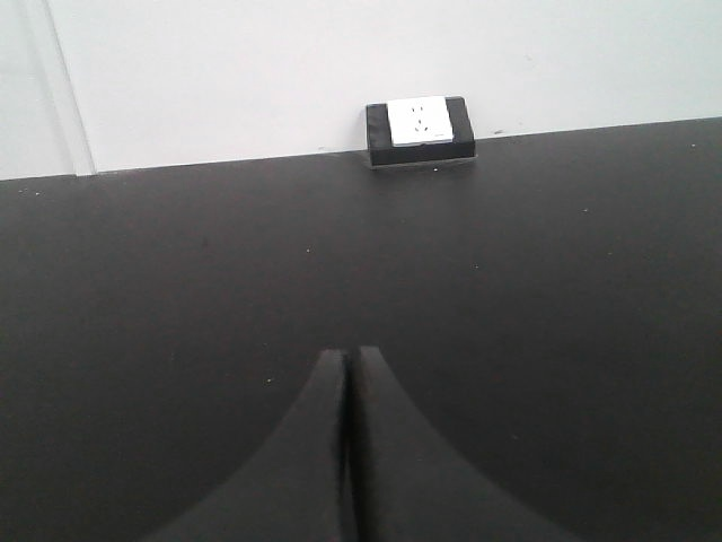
Identify whichever of point <531, 381> and the socket lies farther from the camera. Tell me briefly.
=> The socket sits farther back.
How much is the distance from point <518, 400> to point <193, 106>? Tell me briefly.
=> Around 65.8 cm.
Between point <509, 264> and point <439, 140>, which is at greater depth? Tell me briefly.
=> The more distant is point <439, 140>.
